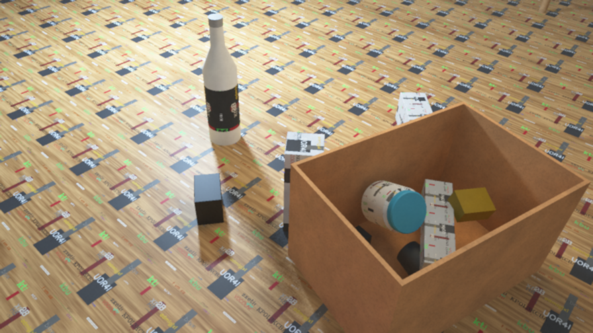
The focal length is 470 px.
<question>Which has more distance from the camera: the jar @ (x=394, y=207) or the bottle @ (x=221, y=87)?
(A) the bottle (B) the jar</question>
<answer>(A)</answer>
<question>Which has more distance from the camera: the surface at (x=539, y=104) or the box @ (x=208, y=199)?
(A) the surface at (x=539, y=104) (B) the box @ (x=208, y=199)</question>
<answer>(A)</answer>
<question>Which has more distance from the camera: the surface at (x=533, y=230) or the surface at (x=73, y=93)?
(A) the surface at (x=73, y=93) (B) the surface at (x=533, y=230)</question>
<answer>(A)</answer>
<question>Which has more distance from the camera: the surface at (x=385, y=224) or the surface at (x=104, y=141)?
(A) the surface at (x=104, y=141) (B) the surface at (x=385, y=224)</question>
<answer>(A)</answer>
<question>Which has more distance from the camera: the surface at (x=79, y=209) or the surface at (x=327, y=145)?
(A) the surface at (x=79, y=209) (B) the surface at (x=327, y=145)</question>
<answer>(B)</answer>
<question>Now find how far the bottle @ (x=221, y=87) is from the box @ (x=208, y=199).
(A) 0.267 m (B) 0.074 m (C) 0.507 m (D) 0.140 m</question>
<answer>(A)</answer>
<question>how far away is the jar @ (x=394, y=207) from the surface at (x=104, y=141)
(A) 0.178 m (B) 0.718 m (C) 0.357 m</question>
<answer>(B)</answer>
